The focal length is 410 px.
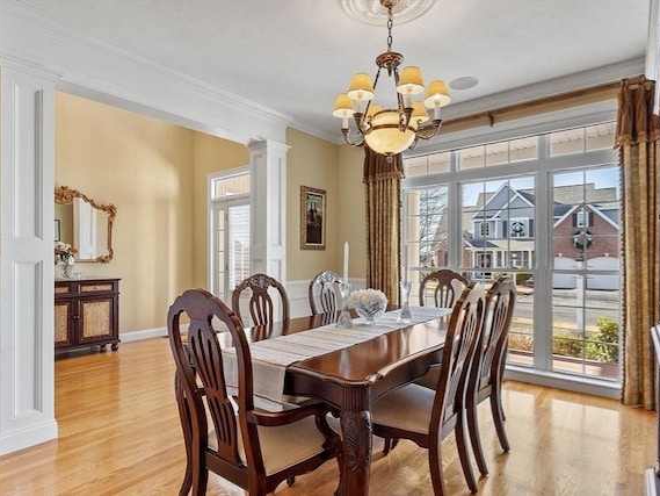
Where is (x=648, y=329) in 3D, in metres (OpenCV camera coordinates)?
(2.37, 0.60, 3.02)

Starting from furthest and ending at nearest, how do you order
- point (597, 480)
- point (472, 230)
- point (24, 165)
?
point (472, 230) > point (24, 165) > point (597, 480)

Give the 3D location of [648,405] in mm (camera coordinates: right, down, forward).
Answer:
(2384, 1178, 3038)

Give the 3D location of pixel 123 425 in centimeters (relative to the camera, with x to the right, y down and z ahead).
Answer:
(-145, 124, 287)

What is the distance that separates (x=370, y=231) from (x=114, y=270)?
3.51m

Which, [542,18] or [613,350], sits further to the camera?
[613,350]

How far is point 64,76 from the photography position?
2.74m

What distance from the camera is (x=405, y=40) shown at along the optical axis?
287 centimetres

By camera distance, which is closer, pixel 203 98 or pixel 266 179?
pixel 203 98

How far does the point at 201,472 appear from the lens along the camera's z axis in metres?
1.62

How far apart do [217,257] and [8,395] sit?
12.7 ft

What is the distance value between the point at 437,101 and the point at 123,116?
481 cm

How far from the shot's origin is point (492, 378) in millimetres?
2494

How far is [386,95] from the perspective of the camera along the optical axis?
3.88m

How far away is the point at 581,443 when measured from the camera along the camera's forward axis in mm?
2579

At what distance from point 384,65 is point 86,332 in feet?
14.6

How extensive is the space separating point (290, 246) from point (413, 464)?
9.07 feet

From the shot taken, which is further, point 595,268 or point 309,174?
point 309,174

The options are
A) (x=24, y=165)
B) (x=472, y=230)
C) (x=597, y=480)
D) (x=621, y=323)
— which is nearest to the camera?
(x=597, y=480)

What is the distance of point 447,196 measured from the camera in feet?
14.4

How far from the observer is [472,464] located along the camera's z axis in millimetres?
2364

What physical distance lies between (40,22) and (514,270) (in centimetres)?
418

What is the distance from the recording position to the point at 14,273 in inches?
98.5
